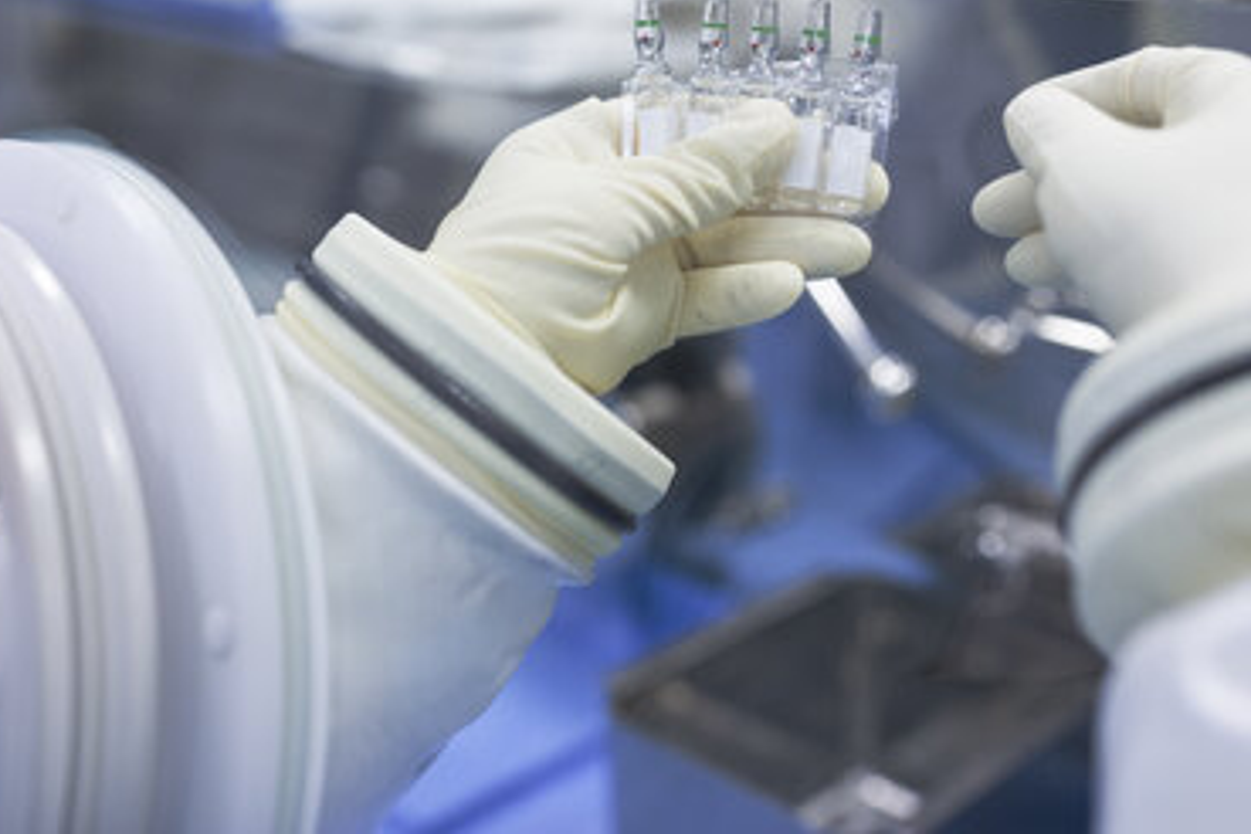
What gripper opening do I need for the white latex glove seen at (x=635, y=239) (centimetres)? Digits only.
8.1
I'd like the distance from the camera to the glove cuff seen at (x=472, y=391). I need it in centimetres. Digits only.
67.2
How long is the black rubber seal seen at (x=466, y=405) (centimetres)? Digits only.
12.5
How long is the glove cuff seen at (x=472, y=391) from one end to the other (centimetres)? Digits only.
12.3
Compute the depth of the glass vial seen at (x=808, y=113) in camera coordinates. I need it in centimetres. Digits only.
74.8
